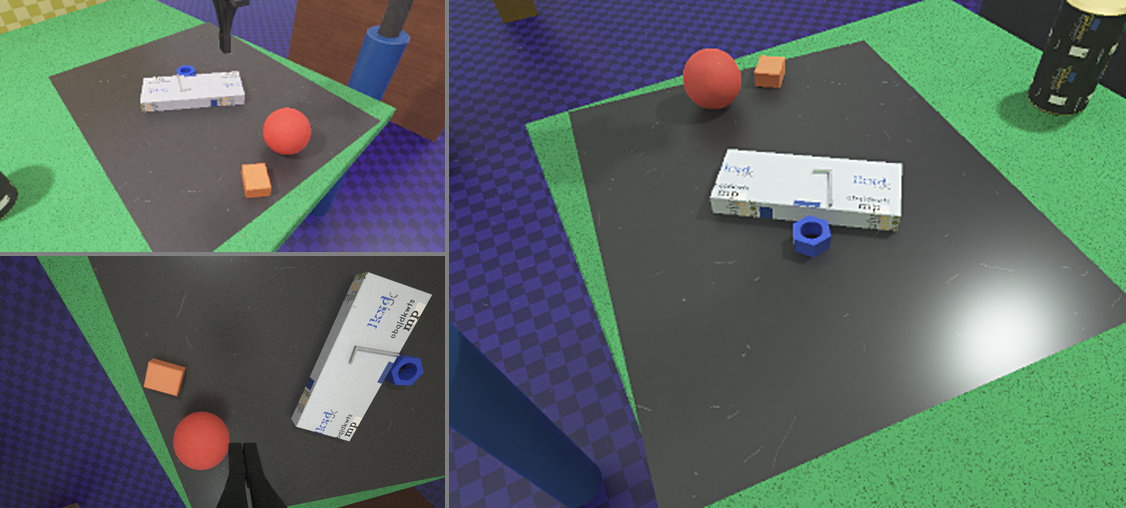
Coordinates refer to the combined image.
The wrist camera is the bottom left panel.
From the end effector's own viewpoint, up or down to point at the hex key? Head up to aim at the hex key.
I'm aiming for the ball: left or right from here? Left for the ball.
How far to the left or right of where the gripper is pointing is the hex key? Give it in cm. Maybe 14.8 cm right.
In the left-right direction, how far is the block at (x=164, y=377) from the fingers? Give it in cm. Maybe 7.6 cm left.
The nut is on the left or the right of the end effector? Right, I think.
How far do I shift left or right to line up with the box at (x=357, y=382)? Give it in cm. It's 14.3 cm right.
